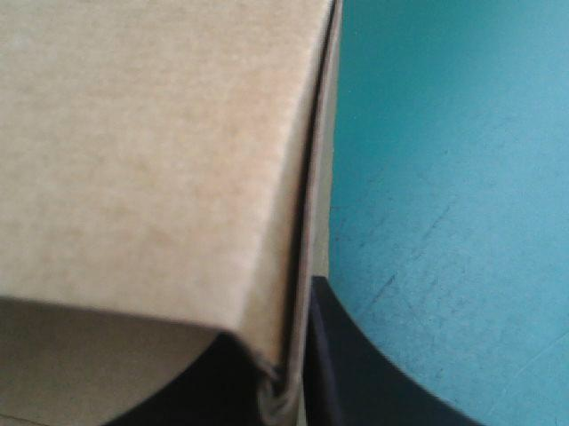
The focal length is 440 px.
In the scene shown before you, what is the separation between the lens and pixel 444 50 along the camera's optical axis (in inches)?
12.64

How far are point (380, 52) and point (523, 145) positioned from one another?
0.122m

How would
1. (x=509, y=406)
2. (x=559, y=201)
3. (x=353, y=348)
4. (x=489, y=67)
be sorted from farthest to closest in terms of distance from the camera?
(x=489, y=67) > (x=559, y=201) > (x=509, y=406) > (x=353, y=348)

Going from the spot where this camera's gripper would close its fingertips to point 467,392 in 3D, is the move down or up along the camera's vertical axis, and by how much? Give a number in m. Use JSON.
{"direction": "down", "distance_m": 0.069}

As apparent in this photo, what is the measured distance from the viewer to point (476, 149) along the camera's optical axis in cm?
28.2

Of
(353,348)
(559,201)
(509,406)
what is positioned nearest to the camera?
(353,348)

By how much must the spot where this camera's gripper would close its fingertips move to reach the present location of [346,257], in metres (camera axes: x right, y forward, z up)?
(0.037, 0.145, -0.008)

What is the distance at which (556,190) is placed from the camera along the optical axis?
0.853ft

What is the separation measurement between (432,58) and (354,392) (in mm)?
299

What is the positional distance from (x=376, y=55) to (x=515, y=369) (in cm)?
22.6

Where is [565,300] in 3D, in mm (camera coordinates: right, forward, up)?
(148, 233, -57)

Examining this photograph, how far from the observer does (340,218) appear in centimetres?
27.9

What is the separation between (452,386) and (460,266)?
2.53 inches

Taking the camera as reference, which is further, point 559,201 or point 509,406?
point 559,201

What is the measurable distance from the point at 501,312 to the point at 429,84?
15.9cm

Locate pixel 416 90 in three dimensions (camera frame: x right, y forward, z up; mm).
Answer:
(93, 310, 72)

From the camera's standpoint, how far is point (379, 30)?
0.341 m

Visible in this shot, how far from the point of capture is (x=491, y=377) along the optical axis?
22.4 cm

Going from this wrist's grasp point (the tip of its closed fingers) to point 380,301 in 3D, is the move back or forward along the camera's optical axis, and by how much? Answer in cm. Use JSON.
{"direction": "forward", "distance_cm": 12.9}

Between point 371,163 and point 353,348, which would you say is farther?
point 371,163

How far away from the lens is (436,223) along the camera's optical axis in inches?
10.47

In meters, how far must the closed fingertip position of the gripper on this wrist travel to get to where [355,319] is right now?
0.140

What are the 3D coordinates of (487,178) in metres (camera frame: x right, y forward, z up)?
(0.125, 0.272, 0.008)

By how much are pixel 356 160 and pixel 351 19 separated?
0.129 meters

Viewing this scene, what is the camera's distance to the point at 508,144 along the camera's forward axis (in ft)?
0.916

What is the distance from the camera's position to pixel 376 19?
0.346 m

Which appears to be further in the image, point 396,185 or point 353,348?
point 396,185
